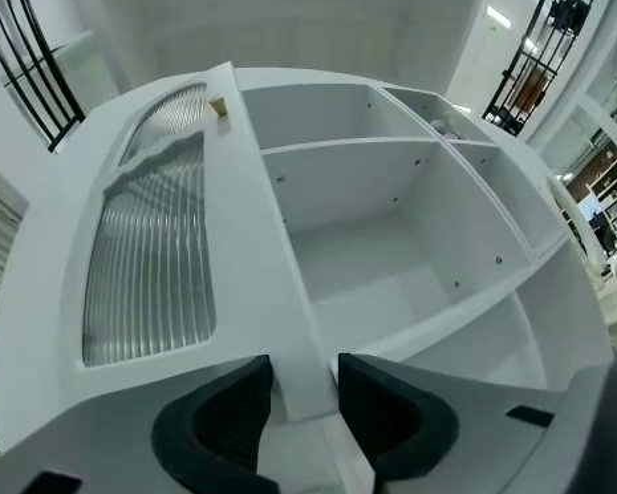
Q1. Estimate the distance between the camera and point (325, 264). (Unit: centimetres)
A1. 48 centimetres.

Q2. At what distance from the camera does point (433, 262) appear (centimetres)?
A2. 50 centimetres.

Q3. Point (457, 148) closer than point (248, 169)?
A3. No.

Q4. distance point (248, 169) and point (457, 148)
(Unit: centimetres)
A4. 53 centimetres.

Q5. As seen in the photo, which lies farther from the camera: point (462, 344) or point (224, 295)?
A5. Point (462, 344).

Q6. From this vantage point, how far off is point (455, 141) (centimetres)?
A6. 40 centimetres.

